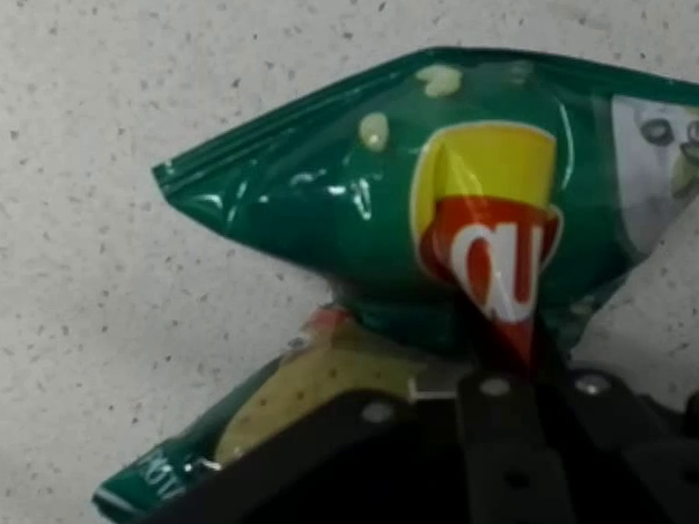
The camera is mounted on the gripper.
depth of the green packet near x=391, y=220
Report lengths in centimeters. 15.6
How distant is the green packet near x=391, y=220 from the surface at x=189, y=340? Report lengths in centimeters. 12.5
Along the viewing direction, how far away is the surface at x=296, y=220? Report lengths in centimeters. 16.1
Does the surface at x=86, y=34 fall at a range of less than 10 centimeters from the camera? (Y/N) N
